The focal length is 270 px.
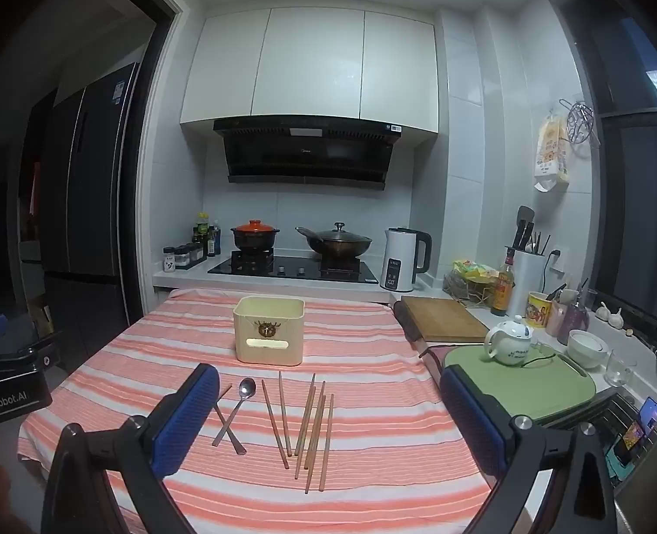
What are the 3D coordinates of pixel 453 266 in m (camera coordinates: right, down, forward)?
(0.551, -0.009, 1.088)

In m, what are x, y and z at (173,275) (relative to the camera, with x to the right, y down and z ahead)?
(-0.669, 0.027, 1.015)

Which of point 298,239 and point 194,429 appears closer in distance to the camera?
point 194,429

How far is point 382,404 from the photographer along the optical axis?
467mm

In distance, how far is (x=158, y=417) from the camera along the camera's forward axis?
0.065 metres

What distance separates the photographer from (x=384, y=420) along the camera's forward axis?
16.74 inches

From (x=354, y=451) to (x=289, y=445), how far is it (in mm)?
104

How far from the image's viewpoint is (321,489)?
0.890ft

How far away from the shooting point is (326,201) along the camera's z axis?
1519mm

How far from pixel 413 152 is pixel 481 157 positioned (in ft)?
1.752

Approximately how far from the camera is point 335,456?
33.7 centimetres

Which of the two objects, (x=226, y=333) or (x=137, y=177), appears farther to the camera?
(x=137, y=177)

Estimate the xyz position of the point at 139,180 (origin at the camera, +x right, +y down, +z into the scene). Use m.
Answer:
(-0.759, -0.367, 0.846)

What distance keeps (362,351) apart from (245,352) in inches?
11.72

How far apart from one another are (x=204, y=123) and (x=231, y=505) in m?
1.443

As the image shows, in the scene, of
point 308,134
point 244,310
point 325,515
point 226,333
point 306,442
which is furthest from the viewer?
point 308,134

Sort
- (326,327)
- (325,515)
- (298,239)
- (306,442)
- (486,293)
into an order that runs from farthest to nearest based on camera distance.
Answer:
1. (298,239)
2. (486,293)
3. (326,327)
4. (306,442)
5. (325,515)

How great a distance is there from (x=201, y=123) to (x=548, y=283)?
1682 mm

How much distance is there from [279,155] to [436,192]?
80.0cm

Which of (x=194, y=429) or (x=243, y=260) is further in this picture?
(x=243, y=260)

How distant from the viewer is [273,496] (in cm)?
25.1

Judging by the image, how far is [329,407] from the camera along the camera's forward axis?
1.496ft

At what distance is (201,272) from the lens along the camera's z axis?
1.100 metres
